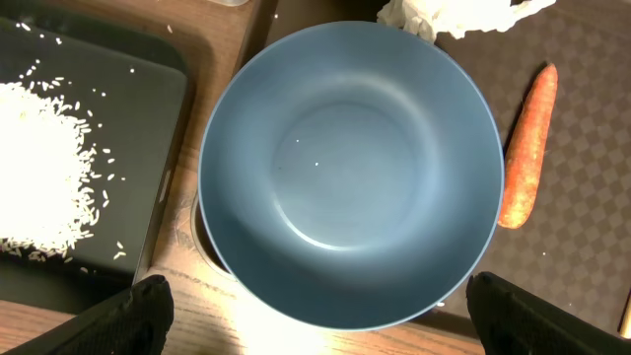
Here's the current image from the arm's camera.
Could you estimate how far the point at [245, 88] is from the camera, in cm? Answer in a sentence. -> The point at [245, 88] is at a depth of 20.3 cm.
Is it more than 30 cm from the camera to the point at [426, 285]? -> No
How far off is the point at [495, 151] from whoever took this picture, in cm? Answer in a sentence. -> The camera sees the point at [495, 151] at a depth of 21.4 cm.
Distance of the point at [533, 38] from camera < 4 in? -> No
